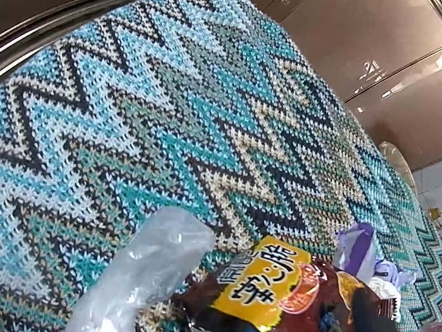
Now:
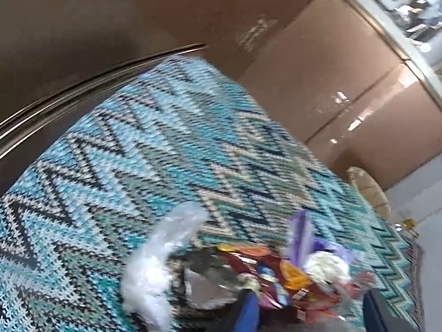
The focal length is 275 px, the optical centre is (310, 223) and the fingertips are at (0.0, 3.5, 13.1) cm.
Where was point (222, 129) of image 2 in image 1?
[251, 79]
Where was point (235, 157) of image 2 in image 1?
[266, 121]
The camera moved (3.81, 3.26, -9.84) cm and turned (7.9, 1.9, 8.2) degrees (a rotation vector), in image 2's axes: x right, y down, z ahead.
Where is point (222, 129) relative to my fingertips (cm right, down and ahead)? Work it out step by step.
In image 1: (251, 79)
Lens distortion: too large to triangulate
Estimated depth ~ 32.1 cm
Right of the camera ~ -11.2 cm
Down from the camera ~ -11.8 cm
Offset = (right, down, depth) - fingertips = (-11.2, -11.8, 32.1) - (0.0, 3.5, 13.1) = (-11.2, -15.3, 19.0) cm
Between the fingers? no
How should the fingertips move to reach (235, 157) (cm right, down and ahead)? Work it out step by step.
In image 1: (266, 121)
Lens distortion: too large to triangulate
Estimated depth ~ 31.7 cm
Right of the camera ~ -9.1 cm
Down from the camera ~ -7.9 cm
Offset = (right, down, depth) - fingertips = (-9.1, -7.9, 31.7) - (0.0, 3.5, 13.1) = (-9.1, -11.4, 18.6) cm
Between the fingers? no
